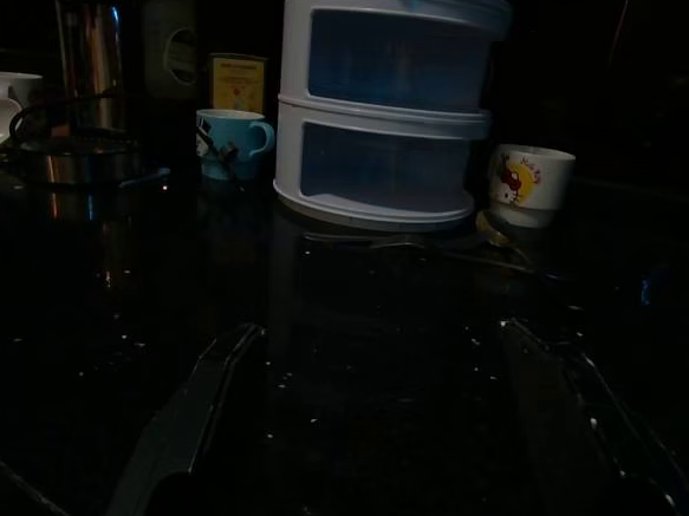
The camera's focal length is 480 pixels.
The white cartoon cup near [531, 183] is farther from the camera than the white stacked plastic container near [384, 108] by 8 centimeters.
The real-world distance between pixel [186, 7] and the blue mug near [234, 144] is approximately 19 centimeters.
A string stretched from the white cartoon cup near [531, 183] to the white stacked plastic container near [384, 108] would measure 20 centimeters.
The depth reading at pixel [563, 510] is 8 centimeters.
